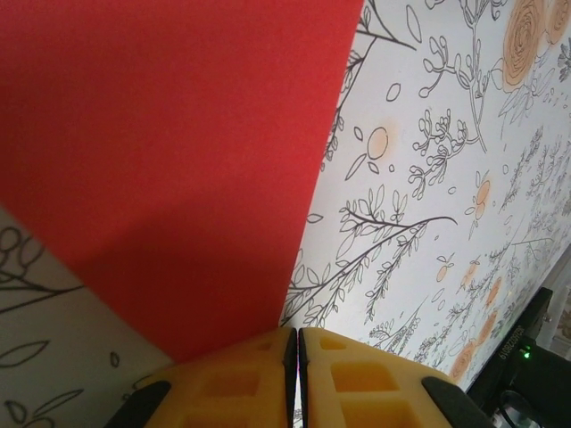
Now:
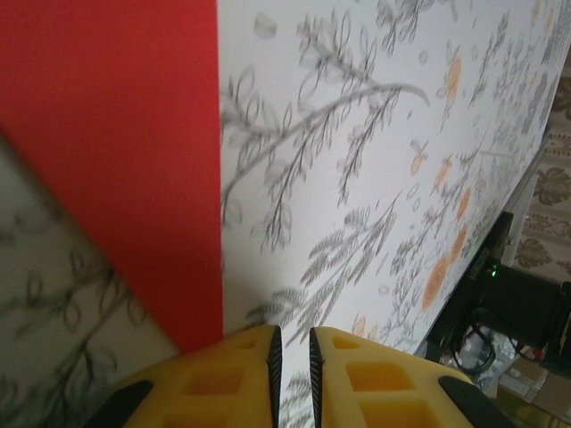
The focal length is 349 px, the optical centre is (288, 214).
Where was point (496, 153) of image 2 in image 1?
[531, 240]
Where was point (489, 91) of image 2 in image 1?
[522, 192]
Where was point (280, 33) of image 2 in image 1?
[326, 218]
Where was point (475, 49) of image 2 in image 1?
[507, 165]
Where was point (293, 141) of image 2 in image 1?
[330, 287]
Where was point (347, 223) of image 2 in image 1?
[372, 335]
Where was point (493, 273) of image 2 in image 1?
[526, 354]
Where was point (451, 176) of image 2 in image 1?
[479, 273]
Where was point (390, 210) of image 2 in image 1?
[414, 316]
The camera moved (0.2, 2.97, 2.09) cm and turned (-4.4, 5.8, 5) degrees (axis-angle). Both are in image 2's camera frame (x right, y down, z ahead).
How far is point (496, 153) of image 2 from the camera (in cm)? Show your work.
Same point in image 1: (531, 240)
Lens distortion: small
Without the rotation = (531, 240) rotated by (4.4, -5.8, -5) degrees = (482, 194)
Disparity in y = 194 − 153 = 41 px
Pixels from centre = 194 − 214 = -20 px
Depth = (focal length × move down − pixels from centre × move ahead) / disparity = (349 × 2.97 − (-20) × 2.09) / 41 = (1036.53 − (-41.8)) / 41 = 1078.33 / 41 = 26.3 cm
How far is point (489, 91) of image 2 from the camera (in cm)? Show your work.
Same point in image 1: (522, 192)
Lens distortion: small
Without the rotation = (522, 192) rotated by (4.4, -5.8, -5) degrees = (472, 149)
Disparity in y = 149 − 91 = 58 px
Pixels from centre = 149 − 214 = -65 px
Depth = (focal length × move down − pixels from centre × move ahead) / disparity = (349 × 2.97 − (-65) × 2.09) / 58 = (1036.53 − (-135.85)) / 58 = 1172.38 / 58 = 20.2 cm
